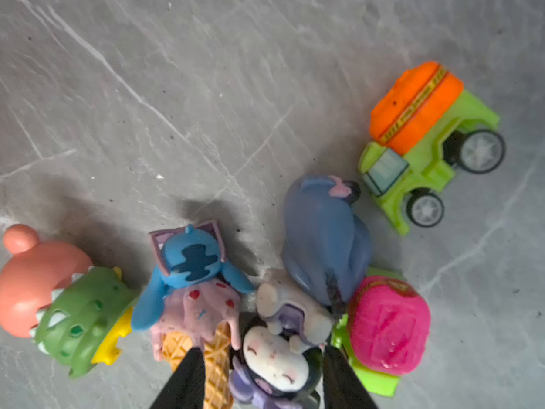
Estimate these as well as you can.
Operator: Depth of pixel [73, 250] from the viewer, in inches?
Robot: Around 5.3 inches.
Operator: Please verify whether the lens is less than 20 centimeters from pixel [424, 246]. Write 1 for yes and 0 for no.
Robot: 1
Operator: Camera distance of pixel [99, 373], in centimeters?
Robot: Maybe 17.1 centimeters.
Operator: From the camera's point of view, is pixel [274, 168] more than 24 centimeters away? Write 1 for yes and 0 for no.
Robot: 0
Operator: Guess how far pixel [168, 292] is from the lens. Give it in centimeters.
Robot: 12.1 centimeters from the camera.
